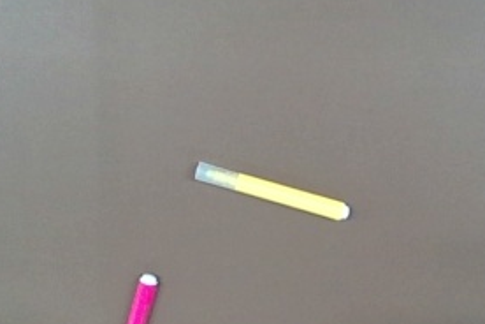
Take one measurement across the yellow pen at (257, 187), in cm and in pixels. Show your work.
Physical size: about 13.5 cm
Opposite edges: (195, 170), (349, 214)
Size in pixels = sqrt((349 - 195)^2 + (214 - 170)^2) = 160 px
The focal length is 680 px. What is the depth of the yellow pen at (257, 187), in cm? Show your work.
Distance = focal length * physical size / size in pixels = 680 * 13.5 / 160 = 57.4 cm
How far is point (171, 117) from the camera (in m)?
0.570
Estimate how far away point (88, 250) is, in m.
0.590
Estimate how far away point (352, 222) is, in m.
0.583
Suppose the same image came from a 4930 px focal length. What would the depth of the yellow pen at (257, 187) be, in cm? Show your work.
Distance = focal length * physical size / size in pixels = 4930 * 13.5 / 160 = 416.0 cm
